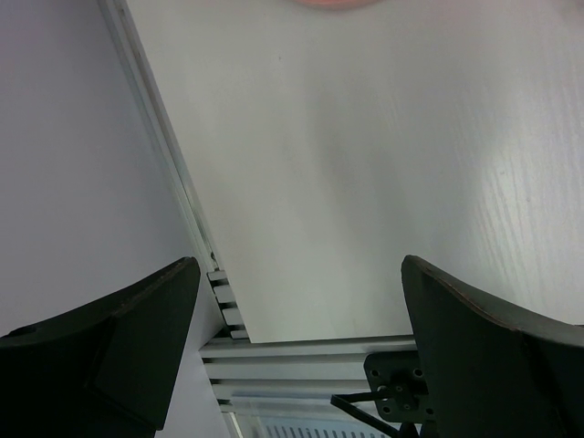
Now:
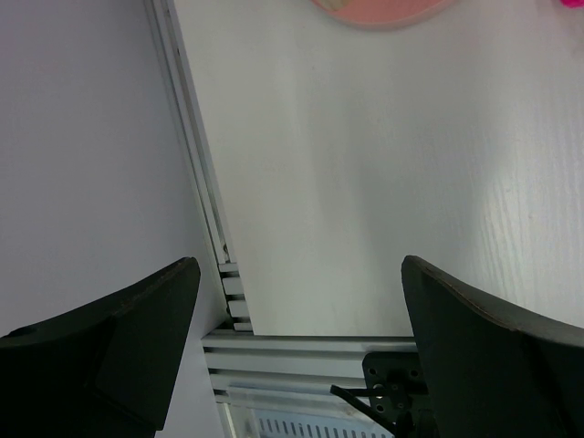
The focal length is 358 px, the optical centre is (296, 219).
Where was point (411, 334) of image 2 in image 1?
[412, 333]
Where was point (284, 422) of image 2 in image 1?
[291, 427]
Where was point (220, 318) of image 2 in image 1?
[216, 327]
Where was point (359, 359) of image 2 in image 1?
[360, 361]
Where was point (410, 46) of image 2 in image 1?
[381, 24]
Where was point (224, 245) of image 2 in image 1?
[212, 252]
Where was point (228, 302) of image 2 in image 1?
[222, 310]
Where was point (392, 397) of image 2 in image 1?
[397, 399]
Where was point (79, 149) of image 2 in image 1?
[42, 170]
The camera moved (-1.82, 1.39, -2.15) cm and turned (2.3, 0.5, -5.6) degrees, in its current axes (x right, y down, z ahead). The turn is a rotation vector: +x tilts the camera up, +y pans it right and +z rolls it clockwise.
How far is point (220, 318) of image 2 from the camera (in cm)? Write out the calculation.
Same point in image 1: (216, 327)
Lens distortion: small
Without the rotation = (216, 327) rotated by (-2.3, -0.5, 5.6) degrees = (201, 334)
Shift in x = 201 - 220 = -19 px
Pixels from centre = 201 - 296 = -95 px
Depth = (focal length * move right - pixels from centre * move ahead) / shift = (358 * (-1.82) - (-95) * (-2.15)) / (-19) = (-651.56 - 204.25) / (-19) = -855.81 / (-19) = 45.0 cm
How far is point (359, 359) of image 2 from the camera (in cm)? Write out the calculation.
Same point in image 1: (360, 361)
Lens distortion: small
Without the rotation = (360, 361) rotated by (-2.3, -0.5, 5.6) degrees = (343, 383)
Shift in y = 383 - 359 = 24 px
Pixels from centre = 383 - 219 = 164 px
Depth = (focal length * move down - pixels from centre * move ahead) / shift = (358 * 1.39 - 164 * (-2.15)) / 24 = (497.62 - (-352.6)) / 24 = 850.22 / 24 = 35.4 cm
